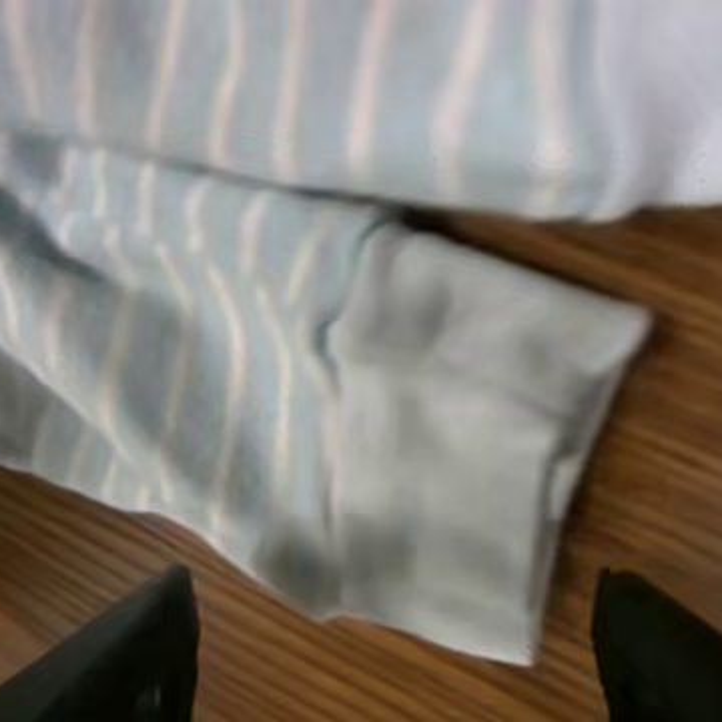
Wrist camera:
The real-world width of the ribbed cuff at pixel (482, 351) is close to 36 mm.
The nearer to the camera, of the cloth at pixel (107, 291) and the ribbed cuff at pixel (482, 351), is the ribbed cuff.
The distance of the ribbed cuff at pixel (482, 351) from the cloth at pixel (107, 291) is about 62 mm.
